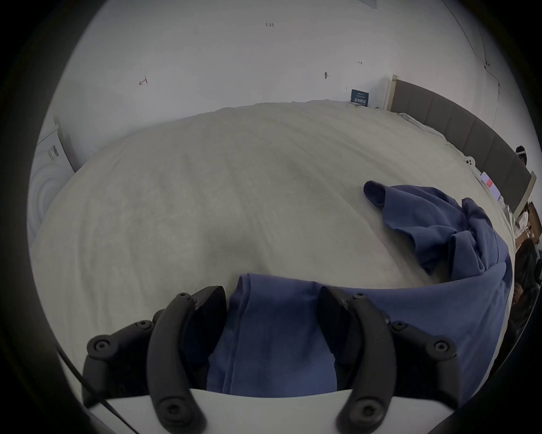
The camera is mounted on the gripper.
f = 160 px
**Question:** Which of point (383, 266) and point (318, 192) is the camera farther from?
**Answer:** point (318, 192)

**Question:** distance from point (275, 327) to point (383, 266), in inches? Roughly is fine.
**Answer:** approximately 4 in

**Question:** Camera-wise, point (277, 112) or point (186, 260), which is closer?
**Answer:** point (186, 260)

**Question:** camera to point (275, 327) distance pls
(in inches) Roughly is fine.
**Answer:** approximately 4 in

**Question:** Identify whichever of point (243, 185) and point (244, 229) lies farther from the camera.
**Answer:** point (243, 185)

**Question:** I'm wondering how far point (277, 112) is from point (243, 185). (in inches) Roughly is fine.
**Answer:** approximately 16 in

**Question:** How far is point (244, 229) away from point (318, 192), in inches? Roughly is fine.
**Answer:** approximately 4 in

